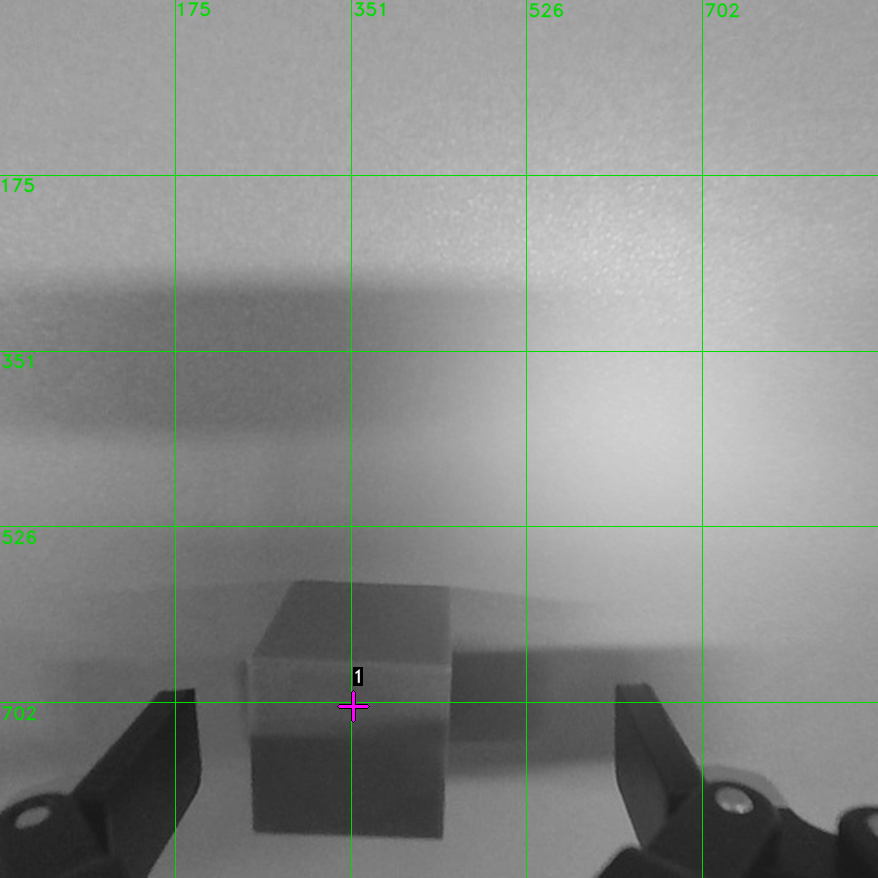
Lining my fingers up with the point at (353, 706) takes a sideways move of seven millimetres to the left.
